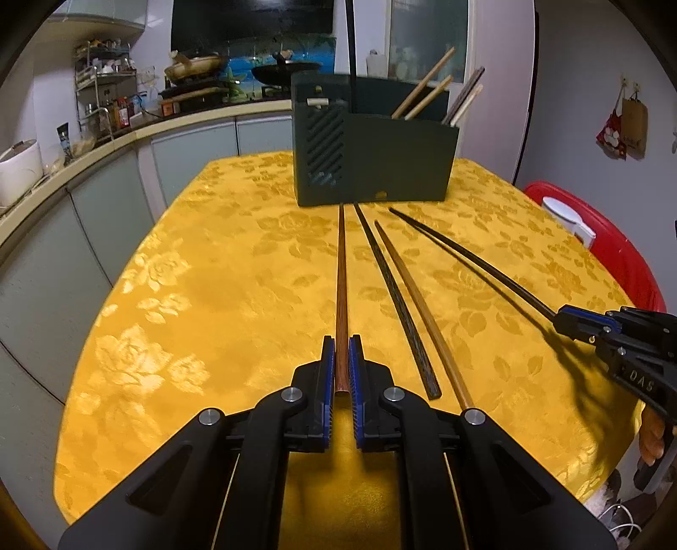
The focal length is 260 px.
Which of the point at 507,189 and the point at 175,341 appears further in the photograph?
the point at 507,189

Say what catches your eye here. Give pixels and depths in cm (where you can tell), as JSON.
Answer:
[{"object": "rice cooker", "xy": [19, 169]}, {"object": "dark green utensil holder", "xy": [377, 165], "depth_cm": 28.8}, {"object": "yellow floral tablecloth", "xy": [191, 275], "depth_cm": 20.9}, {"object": "dark chopstick", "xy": [396, 296], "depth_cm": 19.3}, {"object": "kitchen counter", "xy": [103, 151]}, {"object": "red stool", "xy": [618, 254]}]

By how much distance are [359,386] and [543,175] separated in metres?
2.42

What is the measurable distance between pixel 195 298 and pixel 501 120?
1.03 m

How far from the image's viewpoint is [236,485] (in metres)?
0.04

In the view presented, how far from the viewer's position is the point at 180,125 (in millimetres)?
717

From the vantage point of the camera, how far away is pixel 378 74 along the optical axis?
107.4 centimetres

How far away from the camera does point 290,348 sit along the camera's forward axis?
0.524ft

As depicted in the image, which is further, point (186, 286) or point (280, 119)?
point (280, 119)

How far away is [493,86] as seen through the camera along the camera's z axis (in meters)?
0.58

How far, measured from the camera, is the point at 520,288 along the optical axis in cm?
18.2

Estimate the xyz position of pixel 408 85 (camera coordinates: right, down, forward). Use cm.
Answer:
(9.0, -25.0, 25.6)

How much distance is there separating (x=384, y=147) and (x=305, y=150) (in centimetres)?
9.2

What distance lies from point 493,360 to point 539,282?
134 mm

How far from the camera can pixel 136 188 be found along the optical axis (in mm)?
765

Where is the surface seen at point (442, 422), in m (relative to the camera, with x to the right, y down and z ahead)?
(0.032, 0.043, 0.066)

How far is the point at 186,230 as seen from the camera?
0.27 m
